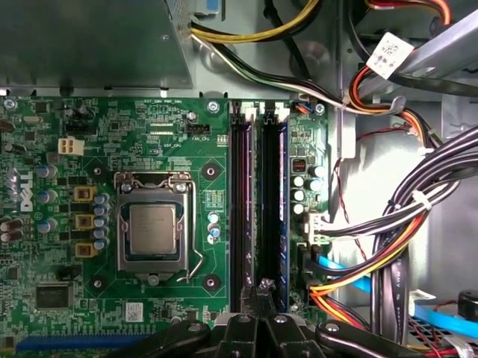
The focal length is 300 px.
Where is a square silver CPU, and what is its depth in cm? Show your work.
Pixel: (151, 227)
Endpoints: (152, 204), (152, 254)
Apparent span = 254 − 204 = 50 px
Actual span ≈ 3.3 cm
Depth = focal length × actual span ÷ apparent span = 300 × 3.3 ÷ 50 = 19.8 cm
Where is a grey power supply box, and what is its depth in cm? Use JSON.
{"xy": [90, 45], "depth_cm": 13.9}
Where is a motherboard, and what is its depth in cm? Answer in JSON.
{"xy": [113, 120], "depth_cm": 19.7}
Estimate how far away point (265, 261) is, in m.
0.20
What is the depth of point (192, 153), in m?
0.20
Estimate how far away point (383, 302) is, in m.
0.16
